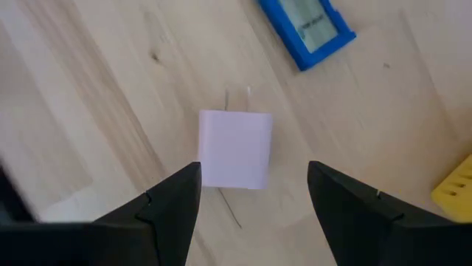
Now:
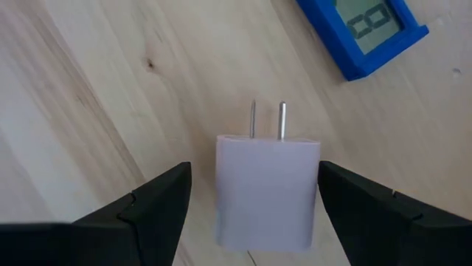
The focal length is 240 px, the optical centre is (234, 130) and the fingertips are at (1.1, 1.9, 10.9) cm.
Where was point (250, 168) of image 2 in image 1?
[221, 131]
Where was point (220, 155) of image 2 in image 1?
[202, 123]
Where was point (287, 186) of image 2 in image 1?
[247, 144]
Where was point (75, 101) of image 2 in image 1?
[100, 83]
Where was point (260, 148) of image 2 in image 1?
[230, 118]
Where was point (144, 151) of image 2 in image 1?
[150, 124]
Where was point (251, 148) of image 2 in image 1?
[224, 118]
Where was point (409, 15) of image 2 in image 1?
[343, 24]
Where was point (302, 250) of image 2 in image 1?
[261, 192]
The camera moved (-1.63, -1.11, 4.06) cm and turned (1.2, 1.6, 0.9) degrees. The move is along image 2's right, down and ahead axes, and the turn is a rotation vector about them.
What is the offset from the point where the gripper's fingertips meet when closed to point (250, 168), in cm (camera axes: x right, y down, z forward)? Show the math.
Match in image 1: (221, 131)
Lens distortion: small
With the camera's turn undone = (221, 131) rotated by (-1.2, -1.6, -0.9) degrees = (214, 136)
Disparity in x = 214 - 250 = -36 px
Pixels from centre = 214 - 234 = -20 px
Depth = (focal length · move right - pixels from centre · move ahead) / disparity = (240 · (-1.63) - (-20) · 4.06) / (-36) = (-391.2 - (-81.2)) / (-36) = -310 / (-36) = 8.6 cm
Right of the camera = (x - centre x) · depth / focal length = (250 - 234) · 8.6 / 240 = 0.6 cm
Down from the camera = (y - centre y) · depth / focal length = (168 - 130) · 8.6 / 240 = 1.4 cm
Offset = (right, down, depth) - fingertips = (0.6, 1.4, 8.6) - (1.1, 1.9, 10.9) = (-0.5, -0.5, -2.3) cm
Would closing now pinch that exact spot? maybe
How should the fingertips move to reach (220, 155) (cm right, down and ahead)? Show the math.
Match in image 1: (202, 123)
Lens distortion: small
With the camera's turn undone = (202, 123) rotated by (-1.2, -1.6, -0.9) degrees = (195, 129)
Disparity in y = 129 - 155 = -26 px
Pixels from centre = 129 - 130 = -1 px
Depth = (focal length · move down - pixels from centre · move ahead) / disparity = (240 · (-1.11) - (-1) · 4.06) / (-26) = (-266.4 - (-4.06)) / (-26) = -262.34 / (-26) = 10.1 cm
Right of the camera = (x - centre x) · depth / focal length = (220 - 234) · 10.1 / 240 = -0.6 cm
Down from the camera = (y - centre y) · depth / focal length = (155 - 130) · 10.1 / 240 = 1.1 cm
Offset = (right, down, depth) - fingertips = (-0.6, 1.1, 10.1) - (1.1, 1.9, 10.9) = (-1.7, -0.8, -0.8) cm
Would closing now pinch that exact spot? maybe
